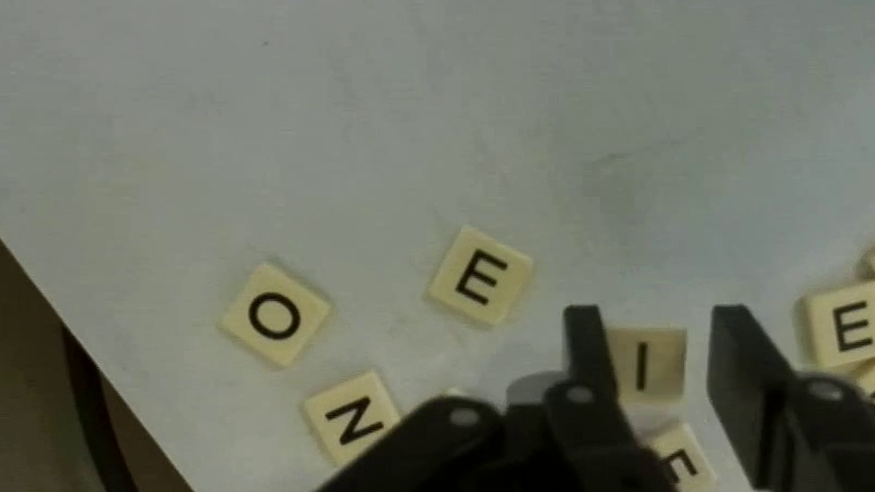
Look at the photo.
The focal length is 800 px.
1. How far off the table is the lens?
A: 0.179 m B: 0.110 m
A: 0.179 m
